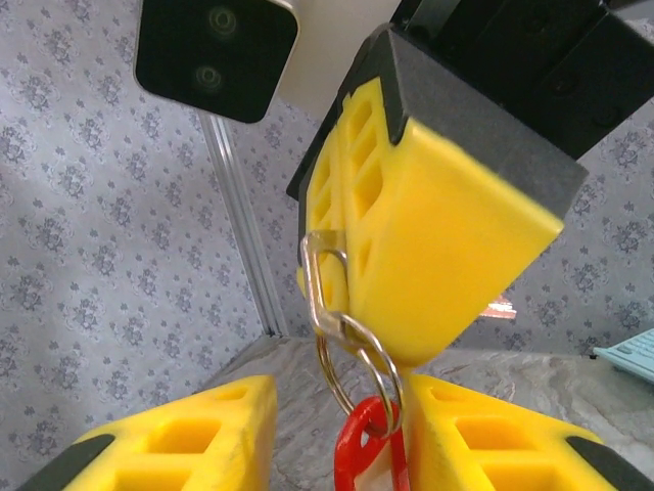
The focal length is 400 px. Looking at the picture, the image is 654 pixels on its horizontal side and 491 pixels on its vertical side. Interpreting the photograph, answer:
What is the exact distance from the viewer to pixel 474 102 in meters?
0.088

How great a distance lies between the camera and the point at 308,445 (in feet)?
1.842

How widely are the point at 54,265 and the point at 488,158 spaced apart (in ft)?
2.188

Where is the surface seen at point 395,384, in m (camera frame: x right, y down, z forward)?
(0.011, 0.024, 0.070)

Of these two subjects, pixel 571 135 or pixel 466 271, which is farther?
pixel 571 135

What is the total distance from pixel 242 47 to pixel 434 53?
5.5 cm

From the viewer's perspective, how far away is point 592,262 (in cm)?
62.6

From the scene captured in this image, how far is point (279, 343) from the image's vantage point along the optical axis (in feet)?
2.844

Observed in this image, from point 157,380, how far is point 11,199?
14.48 inches

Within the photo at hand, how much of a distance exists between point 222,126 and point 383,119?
83.6 cm

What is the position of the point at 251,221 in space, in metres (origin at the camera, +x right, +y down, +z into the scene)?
(-0.180, -0.055, 0.902)

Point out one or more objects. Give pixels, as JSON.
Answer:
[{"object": "steel keyring", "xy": [352, 353]}, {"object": "red tag", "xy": [360, 449]}]

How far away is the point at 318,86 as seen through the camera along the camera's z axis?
0.458ft

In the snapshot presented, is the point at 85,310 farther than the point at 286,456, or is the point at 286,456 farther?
the point at 85,310

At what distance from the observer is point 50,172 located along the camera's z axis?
58.1cm

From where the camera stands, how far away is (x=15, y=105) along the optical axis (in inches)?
21.64

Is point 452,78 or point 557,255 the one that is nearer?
point 452,78

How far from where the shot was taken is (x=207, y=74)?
12.0cm
